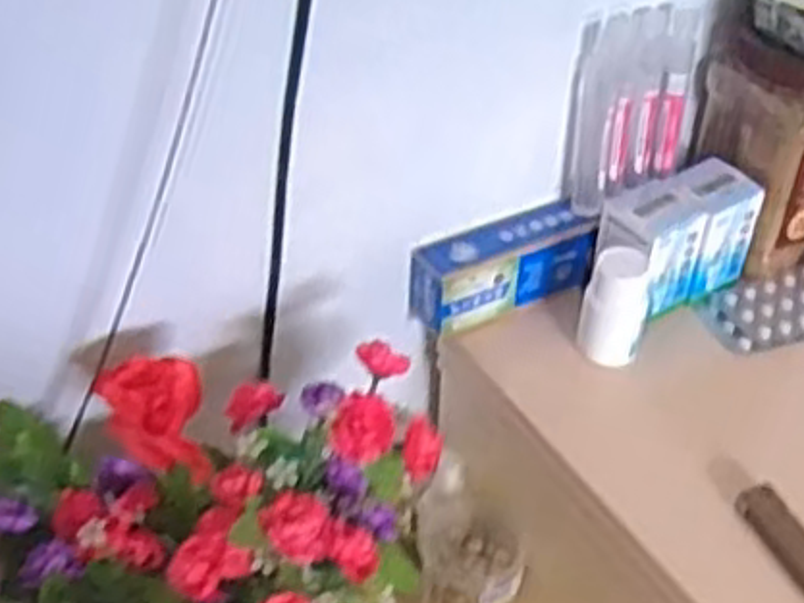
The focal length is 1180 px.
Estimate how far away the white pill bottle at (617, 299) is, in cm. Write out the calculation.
Edges: (628, 246), (603, 367)
Actual size ≈ 7.4 cm
Apparent size = √((628 - 603)² + (367 - 246)²) = 124 px
Distance from the camera = focal length · actual size / apparent size = 1180 · 7.4 / 124 = 70.4 cm
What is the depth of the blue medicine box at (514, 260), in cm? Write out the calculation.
Edges: (408, 297), (596, 234)
Actual size ≈ 12.5 cm
Apparent size = √((596 - 408)² + (297 - 234)²) = 198 px
Distance from the camera = focal length · actual size / apparent size = 1180 · 12.5 / 198 = 74.5 cm
